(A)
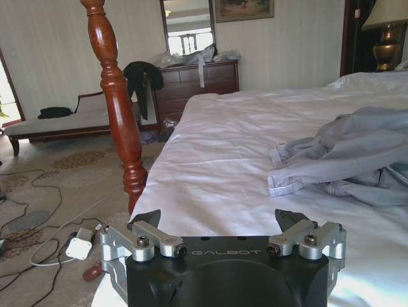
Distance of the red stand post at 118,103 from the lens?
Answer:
0.85 metres
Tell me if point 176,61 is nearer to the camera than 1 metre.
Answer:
no
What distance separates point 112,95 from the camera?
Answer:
0.83 metres
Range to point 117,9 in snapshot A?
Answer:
3.46 metres
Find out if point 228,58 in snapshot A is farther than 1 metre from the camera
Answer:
yes
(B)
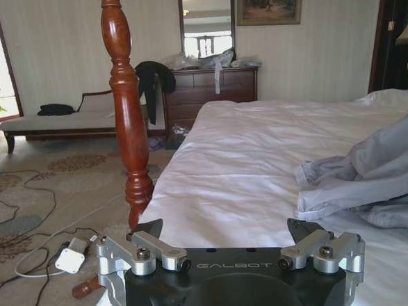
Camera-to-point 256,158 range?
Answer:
0.68 metres
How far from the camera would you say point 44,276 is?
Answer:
1.23 metres
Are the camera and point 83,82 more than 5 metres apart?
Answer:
no
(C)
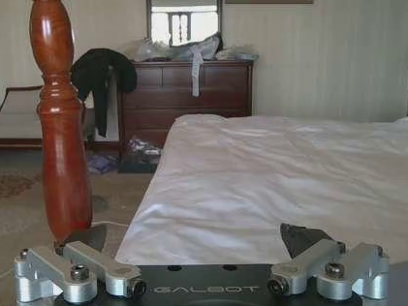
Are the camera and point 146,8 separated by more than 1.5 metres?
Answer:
yes
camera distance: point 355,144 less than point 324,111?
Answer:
yes
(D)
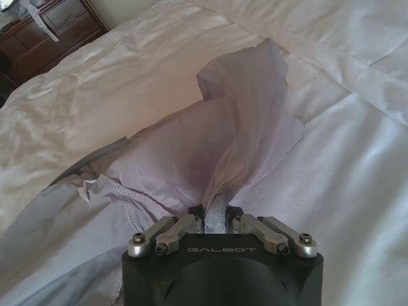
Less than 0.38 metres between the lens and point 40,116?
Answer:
no
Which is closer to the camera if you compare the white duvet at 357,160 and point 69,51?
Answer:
the white duvet at 357,160
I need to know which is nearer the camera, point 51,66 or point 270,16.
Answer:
point 270,16
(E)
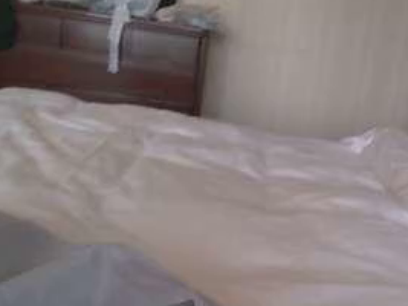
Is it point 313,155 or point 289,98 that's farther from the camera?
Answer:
point 289,98
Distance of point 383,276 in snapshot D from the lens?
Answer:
0.20 metres
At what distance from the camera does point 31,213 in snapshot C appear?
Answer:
2.28 metres
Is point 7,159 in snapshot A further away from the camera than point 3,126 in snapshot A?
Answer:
no
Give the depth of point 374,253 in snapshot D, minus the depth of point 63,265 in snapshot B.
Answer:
-0.99 metres
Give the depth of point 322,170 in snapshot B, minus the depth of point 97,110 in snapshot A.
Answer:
-3.08 metres
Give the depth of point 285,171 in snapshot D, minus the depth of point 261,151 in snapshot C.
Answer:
-0.93 metres
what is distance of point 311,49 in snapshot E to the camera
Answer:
3.81 metres
